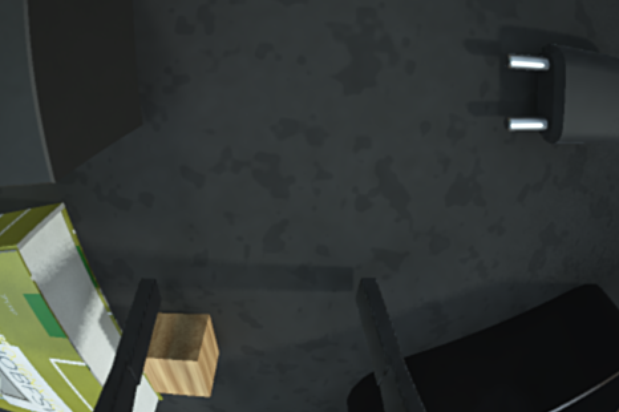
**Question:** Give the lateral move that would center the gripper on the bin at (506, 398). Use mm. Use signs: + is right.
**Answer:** 99

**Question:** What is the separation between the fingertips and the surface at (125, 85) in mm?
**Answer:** 77

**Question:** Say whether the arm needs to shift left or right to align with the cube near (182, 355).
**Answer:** left

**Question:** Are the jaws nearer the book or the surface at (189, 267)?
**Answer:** surface at (189, 267)

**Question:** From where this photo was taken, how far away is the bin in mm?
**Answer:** 99

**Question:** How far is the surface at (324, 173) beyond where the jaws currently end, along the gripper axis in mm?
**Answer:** 9

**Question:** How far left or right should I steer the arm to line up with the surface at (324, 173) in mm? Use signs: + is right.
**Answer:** 20

